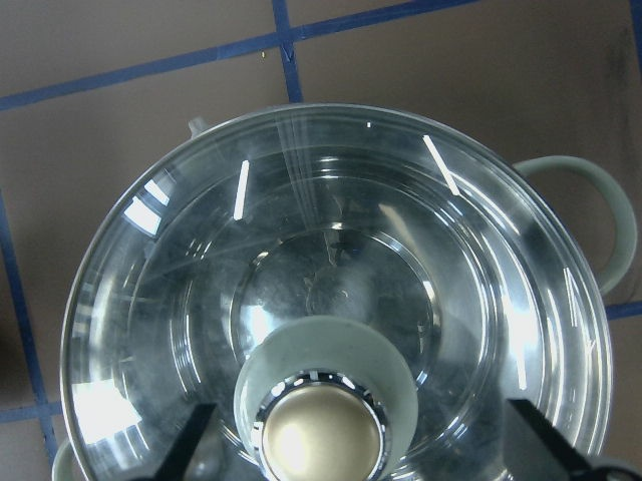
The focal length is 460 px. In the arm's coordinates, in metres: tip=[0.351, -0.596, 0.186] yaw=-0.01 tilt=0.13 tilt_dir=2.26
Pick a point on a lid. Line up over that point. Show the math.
Lid: at (331, 229)
Spot straight below the gripper: (358, 411)
Error right in the image ≈ -0.018 m
Error up in the image ≈ 0.066 m
Image right, in the arm's axes = (cos(yaw), sin(yaw)) = (cos(-0.01), sin(-0.01)) = (1.000, -0.010)
Image up, in the arm's axes = (-sin(yaw), cos(yaw)) = (0.010, 1.000)
Move = error right × image right + error up × image up = -0.018 × (1.000, -0.010) + 0.066 × (0.010, 1.000) = (-0.017, 0.066) m
Target = tip + move = (0.351, -0.596) + (-0.017, 0.066) = (0.334, -0.530) m
Distance to move = √((-0.017)² + 0.066²) = 0.068 m
Already lined up (within 0.02 m)? 0.068 ≥ 0.02, so no
